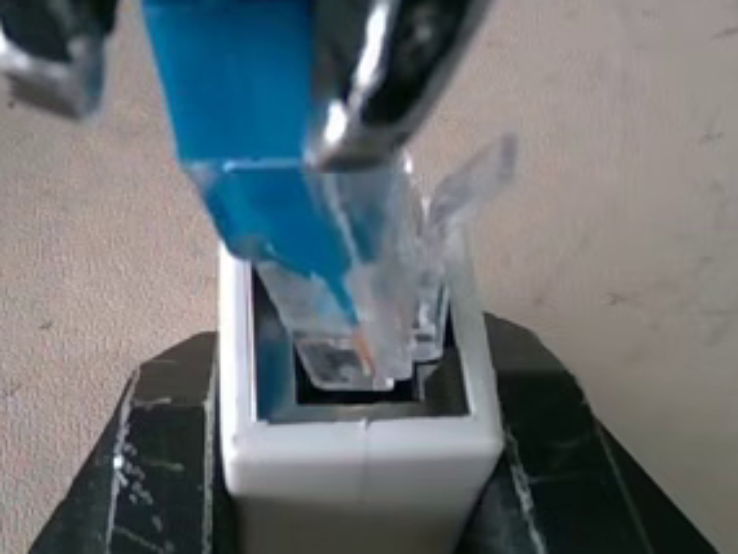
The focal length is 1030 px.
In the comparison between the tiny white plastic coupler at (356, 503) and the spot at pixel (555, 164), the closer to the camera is the tiny white plastic coupler at (356, 503).
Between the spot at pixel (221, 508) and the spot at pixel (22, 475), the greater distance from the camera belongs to the spot at pixel (22, 475).
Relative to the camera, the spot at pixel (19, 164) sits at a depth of 0.113 m.
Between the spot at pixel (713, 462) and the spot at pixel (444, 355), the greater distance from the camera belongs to the spot at pixel (713, 462).
